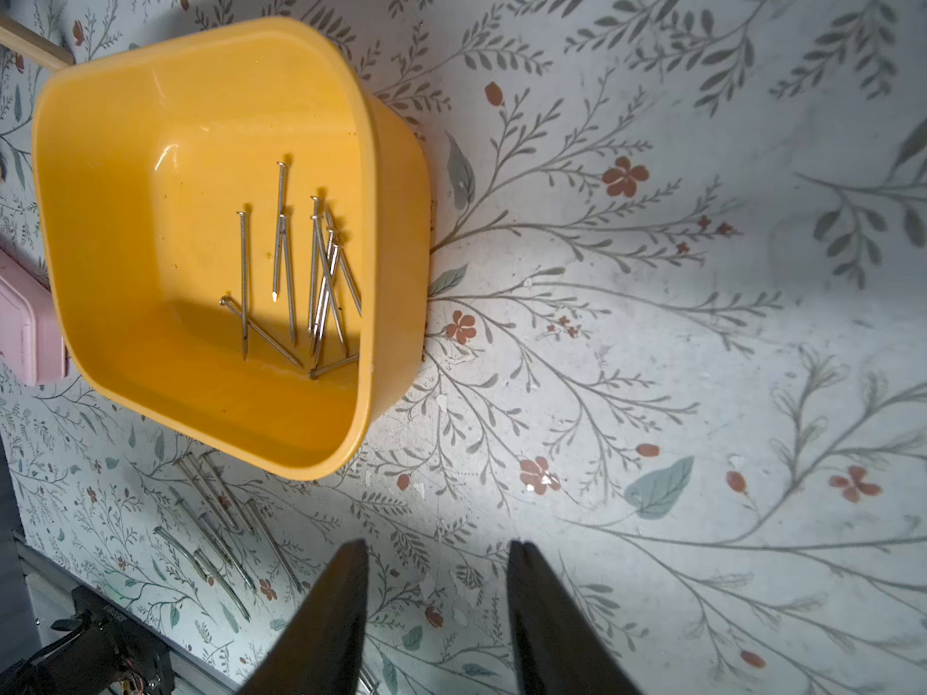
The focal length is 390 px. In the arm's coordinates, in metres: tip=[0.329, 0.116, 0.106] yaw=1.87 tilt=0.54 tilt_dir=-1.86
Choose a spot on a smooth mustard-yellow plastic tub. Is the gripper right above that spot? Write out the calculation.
Smooth mustard-yellow plastic tub: at (166, 126)
Spot straight below the gripper: (541, 420)
Gap right in the image ≈ -0.237 m
Gap up in the image ≈ 0.147 m
Image right, in the arm's axes = (cos(yaw), sin(yaw)) = (cos(1.87), sin(1.87)) = (-0.295, 0.956)
Image up, in the arm's axes = (-sin(yaw), cos(yaw)) = (-0.956, -0.295)
Move = gap right × image right + gap up × image up = -0.237 × (-0.295, 0.956) + 0.147 × (-0.956, -0.295) = (-0.071, -0.270) m
New position = tip + move = (0.329, 0.116) + (-0.071, -0.270) = (0.258, -0.154) m
Distance to move = √((-0.071)² + (-0.270)²) = 0.279 m
Lined up (within 0.02 m)? 0.279 ≥ 0.02, so no
